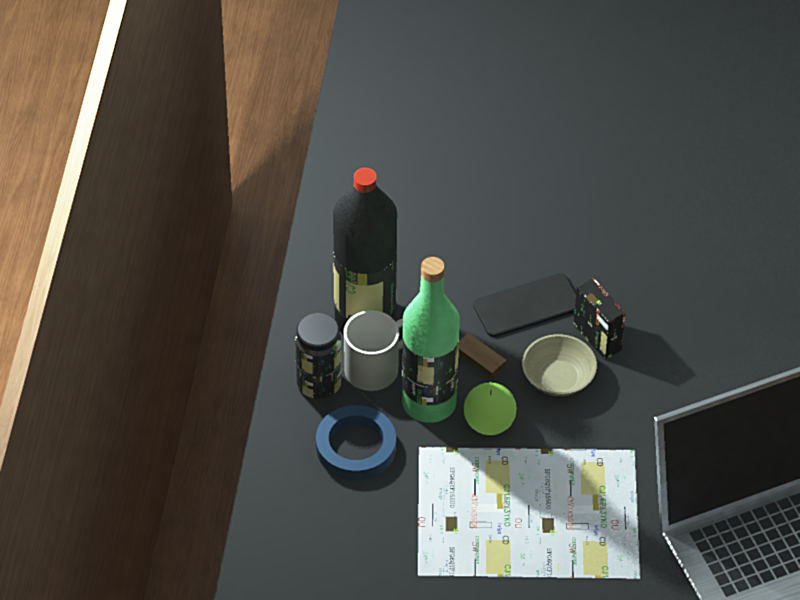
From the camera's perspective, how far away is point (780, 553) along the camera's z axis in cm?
416.3

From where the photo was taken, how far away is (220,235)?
5407 mm

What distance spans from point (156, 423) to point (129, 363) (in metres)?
0.342

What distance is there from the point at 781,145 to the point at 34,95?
63.97 inches

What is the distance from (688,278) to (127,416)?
865 millimetres

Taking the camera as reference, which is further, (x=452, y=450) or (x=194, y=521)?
(x=194, y=521)

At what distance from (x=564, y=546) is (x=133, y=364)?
80.5 cm

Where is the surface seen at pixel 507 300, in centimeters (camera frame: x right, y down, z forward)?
(15.4, 0.1, 443.2)

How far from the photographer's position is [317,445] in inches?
167.44

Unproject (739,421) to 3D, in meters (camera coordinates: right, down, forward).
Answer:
(0.451, 0.161, 4.120)

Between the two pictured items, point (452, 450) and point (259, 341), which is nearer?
point (452, 450)

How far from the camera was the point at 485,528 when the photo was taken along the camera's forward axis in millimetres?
4199

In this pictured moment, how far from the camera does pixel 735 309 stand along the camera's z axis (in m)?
4.435

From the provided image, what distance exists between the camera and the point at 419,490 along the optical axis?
166.81 inches

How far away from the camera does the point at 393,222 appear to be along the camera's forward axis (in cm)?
422.5

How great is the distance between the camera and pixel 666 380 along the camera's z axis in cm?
435.6

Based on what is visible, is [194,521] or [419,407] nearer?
[419,407]

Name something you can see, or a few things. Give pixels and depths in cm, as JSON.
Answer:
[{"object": "mug", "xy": [371, 350], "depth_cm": 438.0}, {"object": "block", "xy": [481, 356], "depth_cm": 436.0}]
